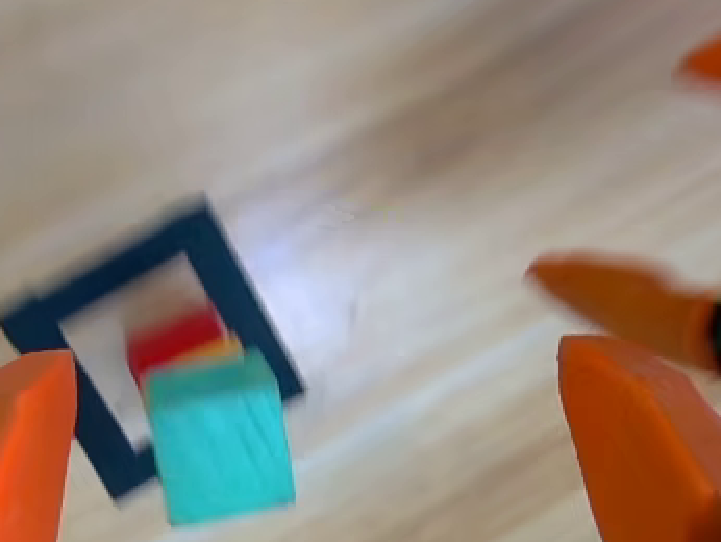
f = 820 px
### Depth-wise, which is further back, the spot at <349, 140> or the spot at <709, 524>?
the spot at <349, 140>

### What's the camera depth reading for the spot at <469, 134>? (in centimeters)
37.8 centimeters

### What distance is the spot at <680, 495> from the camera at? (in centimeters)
10.5 centimeters

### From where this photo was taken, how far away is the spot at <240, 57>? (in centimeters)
34.3 centimeters

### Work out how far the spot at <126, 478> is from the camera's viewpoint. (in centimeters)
35.8 centimeters

